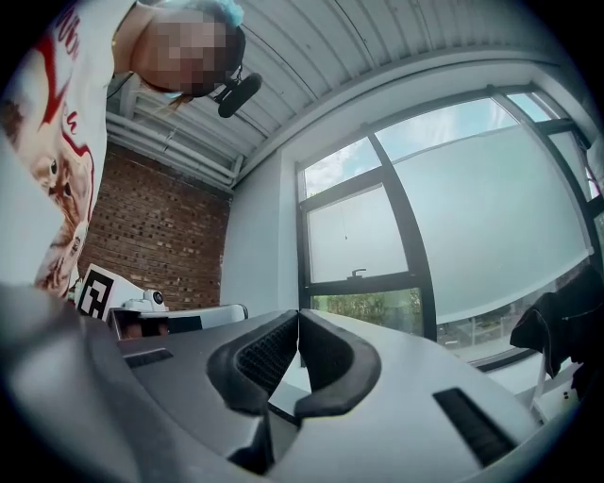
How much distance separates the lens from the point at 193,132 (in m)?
1.323

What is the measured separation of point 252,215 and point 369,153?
1390mm

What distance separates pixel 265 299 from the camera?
106.5 cm

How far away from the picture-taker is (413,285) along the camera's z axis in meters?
0.714

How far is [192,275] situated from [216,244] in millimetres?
512

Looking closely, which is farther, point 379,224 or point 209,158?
point 209,158

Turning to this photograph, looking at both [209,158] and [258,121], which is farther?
[209,158]

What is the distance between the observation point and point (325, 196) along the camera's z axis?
1325mm

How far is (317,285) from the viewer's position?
3.739 ft

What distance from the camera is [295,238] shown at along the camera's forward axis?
1.342 metres

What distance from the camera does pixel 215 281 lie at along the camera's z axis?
5.339 ft

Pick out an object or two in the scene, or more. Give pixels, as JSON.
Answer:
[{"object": "brick wall", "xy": [159, 245]}]

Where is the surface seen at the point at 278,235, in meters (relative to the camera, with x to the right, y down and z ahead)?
(-0.183, -0.031, 1.163)

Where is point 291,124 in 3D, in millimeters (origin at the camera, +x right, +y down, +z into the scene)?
(-112, -1298, 1361)

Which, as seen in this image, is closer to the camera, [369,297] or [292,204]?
[369,297]

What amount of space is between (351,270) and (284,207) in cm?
81.4

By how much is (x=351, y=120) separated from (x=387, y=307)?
1746mm

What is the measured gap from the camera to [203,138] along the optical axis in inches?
56.20
